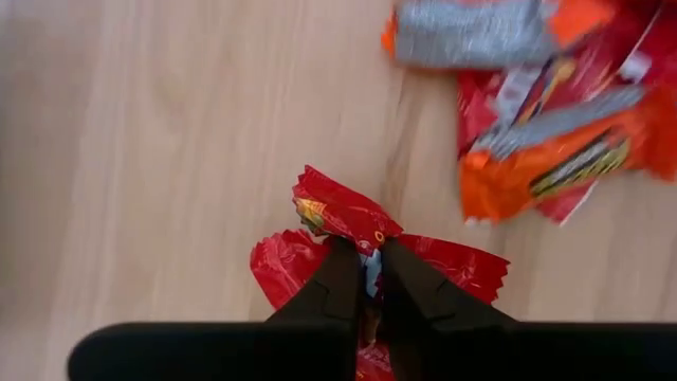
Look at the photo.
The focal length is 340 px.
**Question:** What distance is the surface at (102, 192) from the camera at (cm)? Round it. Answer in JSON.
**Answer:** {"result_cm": 16}

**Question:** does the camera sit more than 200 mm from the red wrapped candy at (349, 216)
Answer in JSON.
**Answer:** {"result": false}

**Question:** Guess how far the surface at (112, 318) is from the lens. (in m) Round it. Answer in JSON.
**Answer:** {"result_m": 0.16}

